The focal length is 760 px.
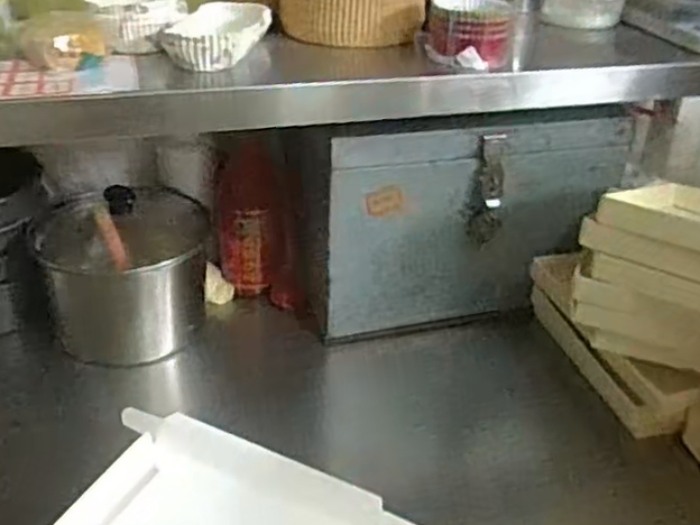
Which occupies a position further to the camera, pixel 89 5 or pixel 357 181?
pixel 357 181

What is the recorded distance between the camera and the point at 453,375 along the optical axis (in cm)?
89.2

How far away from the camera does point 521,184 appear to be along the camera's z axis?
2.660ft

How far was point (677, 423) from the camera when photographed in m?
0.691

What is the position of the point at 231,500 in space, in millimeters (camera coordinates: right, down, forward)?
(-99, 197, 639)

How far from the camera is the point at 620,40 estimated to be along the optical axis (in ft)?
2.822

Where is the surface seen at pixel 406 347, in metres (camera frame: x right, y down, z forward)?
(0.066, 0.098, 0.893)

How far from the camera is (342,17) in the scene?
736 mm

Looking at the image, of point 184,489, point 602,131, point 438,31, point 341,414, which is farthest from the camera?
point 341,414

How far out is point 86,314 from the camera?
0.807 m

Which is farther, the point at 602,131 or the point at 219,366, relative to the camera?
the point at 219,366

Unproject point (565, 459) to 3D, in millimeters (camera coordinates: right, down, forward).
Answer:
(231, 209, 825)

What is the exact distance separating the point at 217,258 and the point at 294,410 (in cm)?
20.6

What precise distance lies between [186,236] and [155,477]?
306mm

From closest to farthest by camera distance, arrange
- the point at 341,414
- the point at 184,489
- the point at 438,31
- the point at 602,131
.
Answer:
the point at 184,489 → the point at 438,31 → the point at 602,131 → the point at 341,414

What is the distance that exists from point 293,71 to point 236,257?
229 millimetres

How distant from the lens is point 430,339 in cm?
89.0

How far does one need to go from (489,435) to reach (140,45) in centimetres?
56.9

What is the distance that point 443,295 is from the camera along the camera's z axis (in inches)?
33.66

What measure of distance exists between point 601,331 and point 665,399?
0.265 feet

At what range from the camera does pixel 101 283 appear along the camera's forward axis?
801 millimetres

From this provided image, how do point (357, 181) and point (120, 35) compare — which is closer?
point (120, 35)

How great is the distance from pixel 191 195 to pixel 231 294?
0.425 feet
